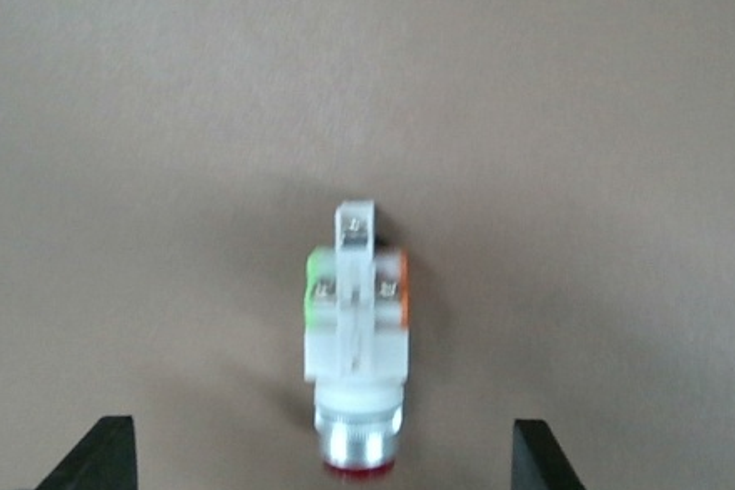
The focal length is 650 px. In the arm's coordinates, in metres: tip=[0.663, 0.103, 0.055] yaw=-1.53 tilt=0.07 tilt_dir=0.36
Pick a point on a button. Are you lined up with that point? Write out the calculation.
Button: pixel (354, 331)
Going straight down, the gripper lands at: (332, 415)
Gap right in the picture ≈ 0.008 m
Gap up in the picture ≈ 0.026 m
Picture right, in the arm's axes = (cos(yaw), sin(yaw)) = (cos(-1.53), sin(-1.53)) = (0.041, -0.999)
Picture up, in the arm's axes = (-sin(yaw), cos(yaw)) = (0.999, 0.041)
Move = gap right × picture right + gap up × picture up = 0.008 × (0.041, -0.999) + 0.026 × (0.999, 0.041) = (0.026, -0.007) m
Target = tip + move = (0.663, 0.103) + (0.026, -0.007) = (0.689, 0.096) m
Distance to move = √(0.026² + (-0.007)²) = 0.027 m
Lined up (within 0.02 m)? 0.027 ≥ 0.02, so no
